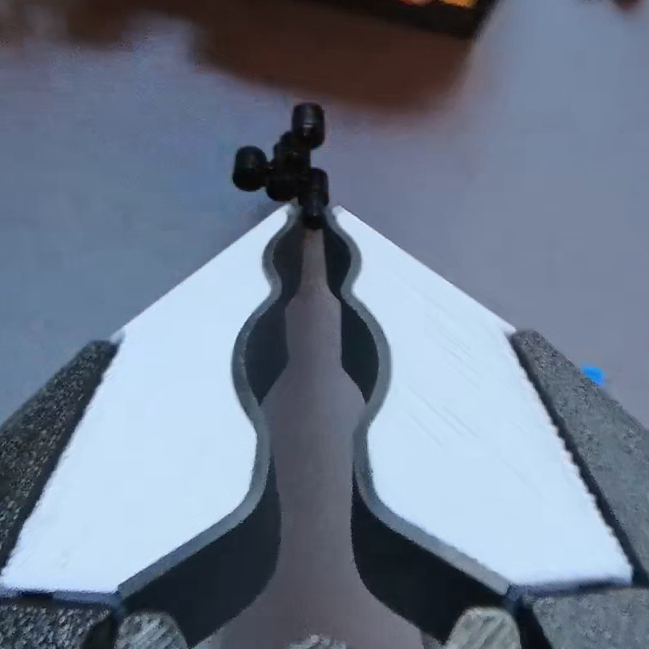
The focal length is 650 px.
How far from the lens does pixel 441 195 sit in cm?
16.5

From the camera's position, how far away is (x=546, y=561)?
2.68 inches

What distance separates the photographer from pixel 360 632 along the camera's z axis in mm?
161

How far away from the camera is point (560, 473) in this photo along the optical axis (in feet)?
0.252

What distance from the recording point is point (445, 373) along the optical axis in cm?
9.1

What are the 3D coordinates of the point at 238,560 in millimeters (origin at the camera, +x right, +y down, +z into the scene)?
(-9, 25, 72)

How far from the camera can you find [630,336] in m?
0.165

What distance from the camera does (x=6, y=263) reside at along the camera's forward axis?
0.162m

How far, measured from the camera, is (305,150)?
0.147 m

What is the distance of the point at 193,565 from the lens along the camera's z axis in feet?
0.222
